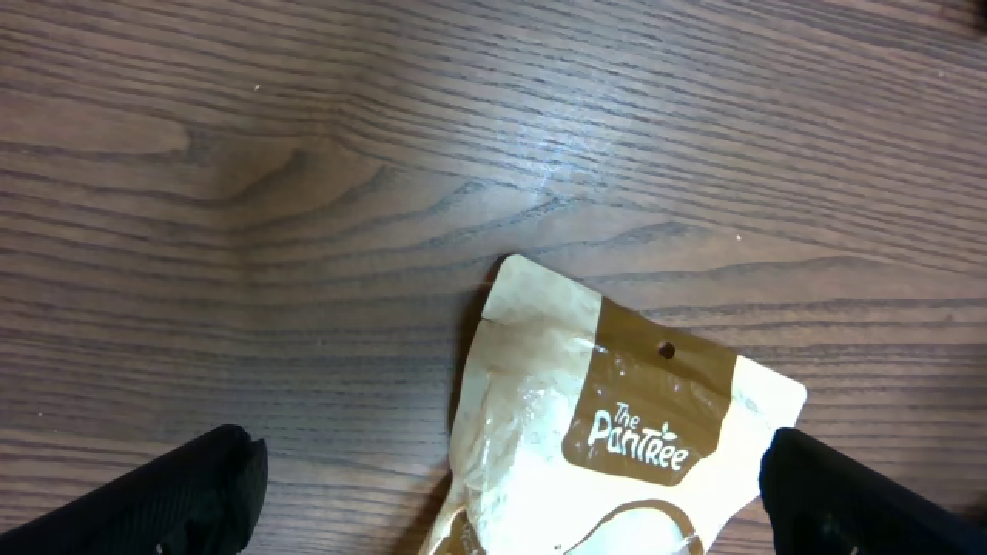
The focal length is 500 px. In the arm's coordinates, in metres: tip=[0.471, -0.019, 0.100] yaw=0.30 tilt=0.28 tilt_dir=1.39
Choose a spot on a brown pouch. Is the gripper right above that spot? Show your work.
Brown pouch: at (622, 417)
Going straight down, the gripper lands at: (456, 308)
Offset right in the picture ≈ 0.061 m
Offset up in the picture ≈ -0.037 m
Picture right, in the arm's axes = (cos(yaw), sin(yaw)) = (cos(0.30), sin(0.30)) = (0.955, 0.296)
Picture up, in the arm's axes = (-sin(yaw), cos(yaw)) = (-0.296, 0.955)
Move = offset right * picture right + offset up * picture up = 0.061 * (0.955, 0.296) + (-0.037) * (-0.296, 0.955) = (0.069, -0.017) m
New position = tip + move = (0.471, -0.019) + (0.069, -0.017) = (0.540, -0.036) m
Length of the move = sqrt(0.069^2 + (-0.017)^2) = 0.071 m
Lined up (within 0.02 m)? 0.071 >= 0.02, so no
